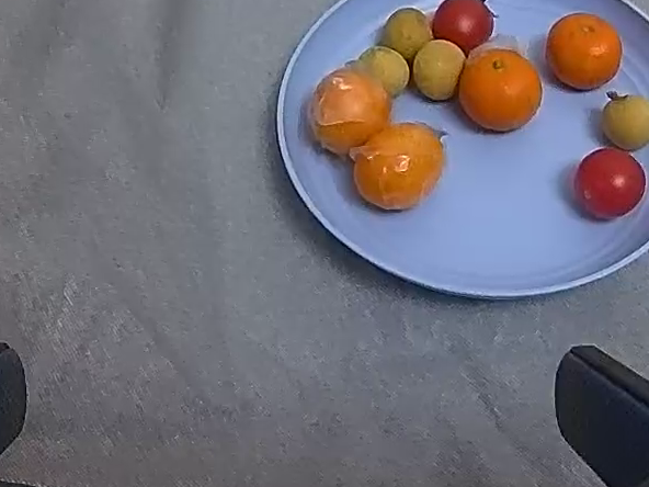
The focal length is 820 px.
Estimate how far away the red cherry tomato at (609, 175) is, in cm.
36.3
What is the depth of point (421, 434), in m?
0.310
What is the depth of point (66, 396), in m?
0.257
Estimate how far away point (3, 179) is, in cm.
27.5
